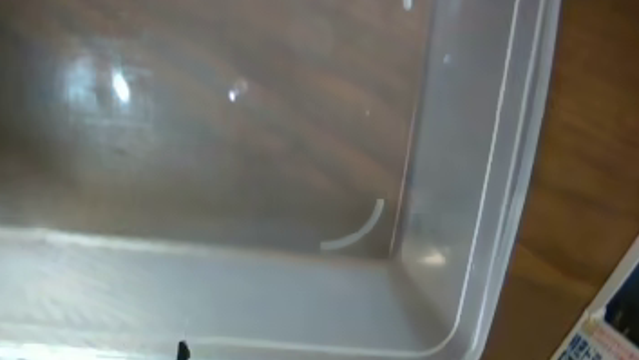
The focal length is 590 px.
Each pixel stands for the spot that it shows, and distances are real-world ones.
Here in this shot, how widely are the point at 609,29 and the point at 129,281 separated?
26.1cm

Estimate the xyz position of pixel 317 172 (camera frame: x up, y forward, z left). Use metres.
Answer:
(0.003, 0.290, 0.002)

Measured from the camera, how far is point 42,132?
0.904 ft

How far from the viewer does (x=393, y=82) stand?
28.6 cm

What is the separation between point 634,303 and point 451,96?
0.422 ft

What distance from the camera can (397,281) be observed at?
0.975ft

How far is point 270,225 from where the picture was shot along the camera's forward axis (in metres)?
0.29

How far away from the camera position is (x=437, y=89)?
0.29 m

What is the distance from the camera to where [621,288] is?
11.72 inches

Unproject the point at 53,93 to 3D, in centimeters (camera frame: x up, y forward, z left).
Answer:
(4.2, 27.3, 12.8)

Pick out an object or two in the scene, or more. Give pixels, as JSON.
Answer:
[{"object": "container", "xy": [487, 158]}]

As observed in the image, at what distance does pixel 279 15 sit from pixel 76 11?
3.71 inches

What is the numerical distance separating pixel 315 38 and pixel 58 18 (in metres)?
0.12

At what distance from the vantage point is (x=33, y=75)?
0.27 metres

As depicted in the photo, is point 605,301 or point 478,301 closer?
point 478,301

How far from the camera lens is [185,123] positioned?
281 millimetres

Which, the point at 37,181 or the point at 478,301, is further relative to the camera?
the point at 37,181
